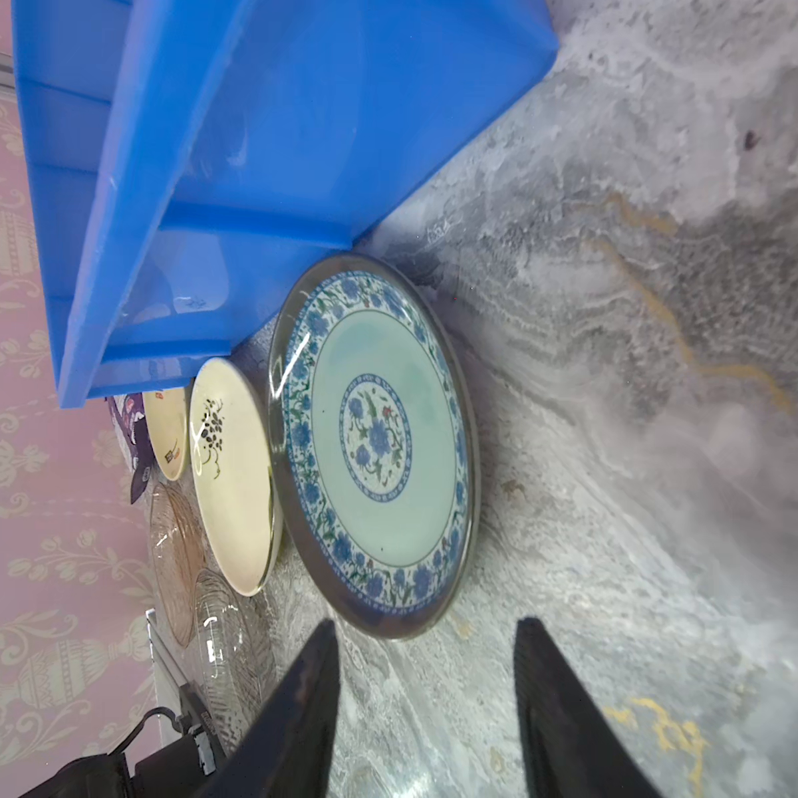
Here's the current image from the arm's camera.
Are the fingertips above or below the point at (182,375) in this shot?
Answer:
below
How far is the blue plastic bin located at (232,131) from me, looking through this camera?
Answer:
11.1 centimetres
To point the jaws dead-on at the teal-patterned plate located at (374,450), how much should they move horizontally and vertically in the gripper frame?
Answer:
left 2.0 centimetres, down 2.7 centimetres
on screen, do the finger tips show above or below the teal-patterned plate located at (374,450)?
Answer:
below
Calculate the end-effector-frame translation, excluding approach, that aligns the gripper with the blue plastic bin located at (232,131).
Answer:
left 4.6 centimetres, up 9.1 centimetres
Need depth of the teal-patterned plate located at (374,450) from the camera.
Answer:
20.4 centimetres
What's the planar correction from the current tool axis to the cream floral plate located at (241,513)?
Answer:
left 13.2 centimetres, down 13.8 centimetres
